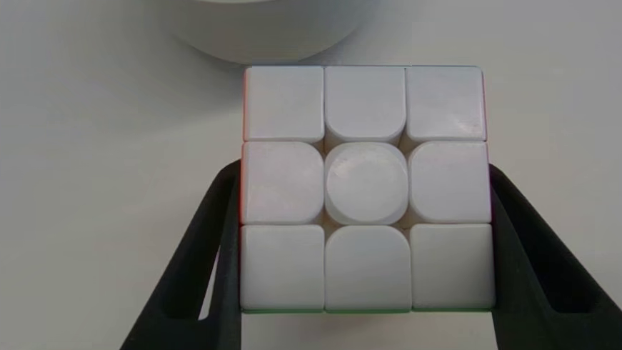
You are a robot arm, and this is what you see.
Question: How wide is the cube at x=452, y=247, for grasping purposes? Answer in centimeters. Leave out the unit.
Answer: 1.9

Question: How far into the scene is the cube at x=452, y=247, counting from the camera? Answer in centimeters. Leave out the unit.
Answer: 10.7

